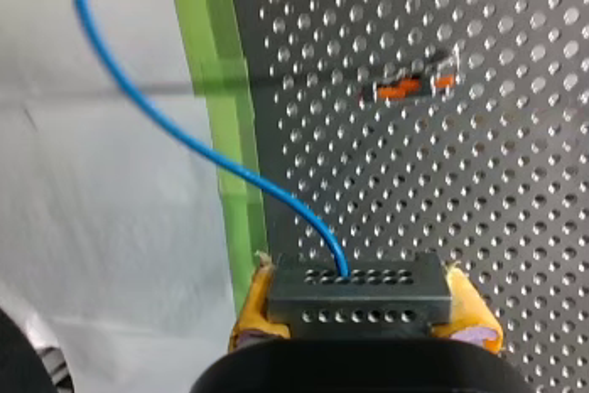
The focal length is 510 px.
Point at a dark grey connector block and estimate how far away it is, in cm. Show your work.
Pixel: (360, 292)
Endpoints: (267, 296), (449, 296)
Size in the image = 449 − 267 = 182 px
Real size ≈ 4.0 cm
Distance from the camera = focal length × real size / size in the image = 510 × 4.0 / 182 = 11.2 cm
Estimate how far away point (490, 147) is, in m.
0.364
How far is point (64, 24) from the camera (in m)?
0.433
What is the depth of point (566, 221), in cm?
36.8
